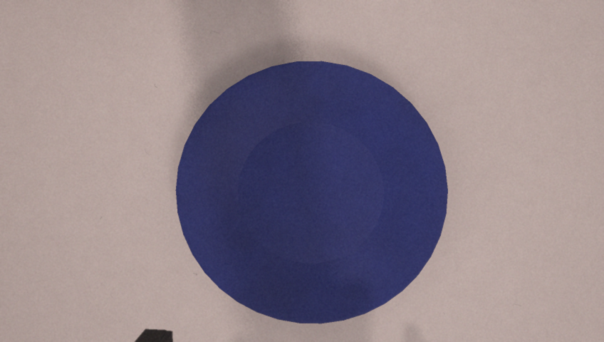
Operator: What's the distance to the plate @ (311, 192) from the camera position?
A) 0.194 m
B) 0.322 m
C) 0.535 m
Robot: B)
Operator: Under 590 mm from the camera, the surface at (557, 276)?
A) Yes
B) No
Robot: A)
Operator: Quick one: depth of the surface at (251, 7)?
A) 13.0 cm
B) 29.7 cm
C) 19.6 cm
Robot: B)
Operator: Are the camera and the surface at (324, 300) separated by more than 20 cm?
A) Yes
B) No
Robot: A)
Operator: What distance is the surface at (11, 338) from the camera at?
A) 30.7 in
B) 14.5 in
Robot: B)
